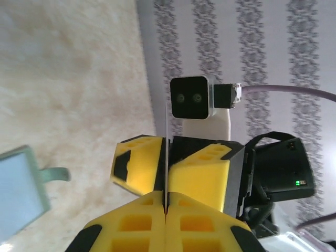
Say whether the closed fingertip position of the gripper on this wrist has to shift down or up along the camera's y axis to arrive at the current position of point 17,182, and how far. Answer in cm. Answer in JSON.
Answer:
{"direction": "down", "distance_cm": 3.9}

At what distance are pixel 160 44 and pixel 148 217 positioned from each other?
0.74m

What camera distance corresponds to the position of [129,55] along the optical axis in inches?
23.68

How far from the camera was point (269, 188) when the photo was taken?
0.750 feet

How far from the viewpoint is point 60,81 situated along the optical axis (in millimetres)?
363

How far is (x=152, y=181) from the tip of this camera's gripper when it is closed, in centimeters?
8.0

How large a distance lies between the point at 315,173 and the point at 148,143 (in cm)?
68.3

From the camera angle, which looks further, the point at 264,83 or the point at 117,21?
the point at 264,83

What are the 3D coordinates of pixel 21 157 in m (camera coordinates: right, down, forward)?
(-0.200, 0.042, 0.285)

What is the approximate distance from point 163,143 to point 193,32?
608mm

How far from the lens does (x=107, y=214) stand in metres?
0.07

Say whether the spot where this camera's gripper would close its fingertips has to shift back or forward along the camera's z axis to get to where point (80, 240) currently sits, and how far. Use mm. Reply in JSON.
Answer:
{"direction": "back", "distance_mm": 38}

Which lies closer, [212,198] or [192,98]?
[212,198]

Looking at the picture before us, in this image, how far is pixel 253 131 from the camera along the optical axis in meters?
0.68

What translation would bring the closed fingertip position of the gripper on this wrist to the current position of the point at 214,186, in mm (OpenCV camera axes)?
(28, 0, 26)

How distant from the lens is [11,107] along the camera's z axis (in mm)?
283

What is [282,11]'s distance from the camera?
0.59 m

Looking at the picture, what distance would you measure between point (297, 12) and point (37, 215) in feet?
2.54

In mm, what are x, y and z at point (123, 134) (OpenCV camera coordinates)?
(-107, 17, 541)

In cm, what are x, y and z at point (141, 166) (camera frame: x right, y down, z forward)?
(-1.8, 3.1, 16.4)

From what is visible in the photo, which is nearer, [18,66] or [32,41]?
[18,66]

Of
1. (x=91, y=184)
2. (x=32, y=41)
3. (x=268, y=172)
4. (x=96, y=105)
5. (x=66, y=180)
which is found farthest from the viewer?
(x=96, y=105)

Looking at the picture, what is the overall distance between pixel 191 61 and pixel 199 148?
1.888 ft

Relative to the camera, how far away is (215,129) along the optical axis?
0.669 ft

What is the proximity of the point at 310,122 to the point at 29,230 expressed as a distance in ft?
2.40

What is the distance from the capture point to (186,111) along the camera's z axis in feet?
0.67

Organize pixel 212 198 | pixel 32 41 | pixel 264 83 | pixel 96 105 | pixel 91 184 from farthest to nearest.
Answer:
1. pixel 264 83
2. pixel 96 105
3. pixel 91 184
4. pixel 32 41
5. pixel 212 198
